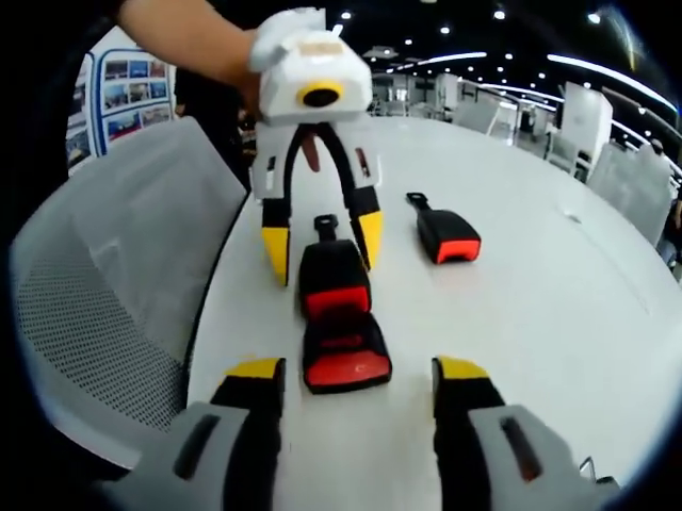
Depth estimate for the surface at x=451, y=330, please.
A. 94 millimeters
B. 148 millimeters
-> B
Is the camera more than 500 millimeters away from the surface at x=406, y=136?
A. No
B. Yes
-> B
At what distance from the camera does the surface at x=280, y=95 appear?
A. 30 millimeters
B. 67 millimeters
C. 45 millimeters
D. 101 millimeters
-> D
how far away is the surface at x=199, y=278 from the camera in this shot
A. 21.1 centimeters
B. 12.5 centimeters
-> A
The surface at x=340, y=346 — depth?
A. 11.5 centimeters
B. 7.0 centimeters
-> A
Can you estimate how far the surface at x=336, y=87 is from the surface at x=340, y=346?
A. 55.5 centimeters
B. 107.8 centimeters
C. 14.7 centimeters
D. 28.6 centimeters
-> C
